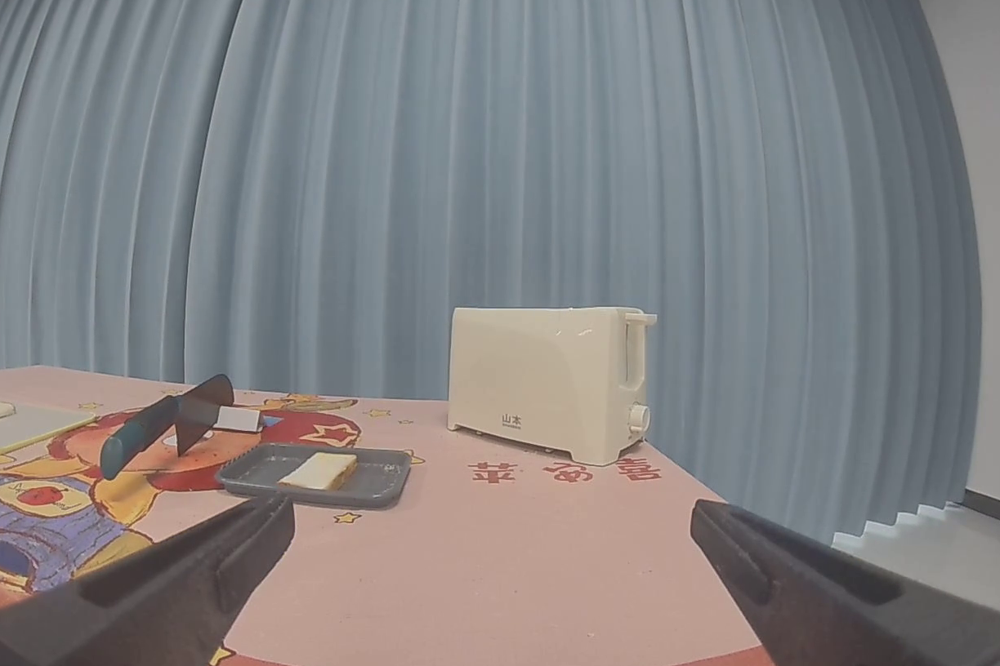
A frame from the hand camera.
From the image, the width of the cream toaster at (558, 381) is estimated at 15.1 centimeters.
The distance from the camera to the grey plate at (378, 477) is 35.4 centimeters.
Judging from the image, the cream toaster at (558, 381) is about 23.8 centimeters long.
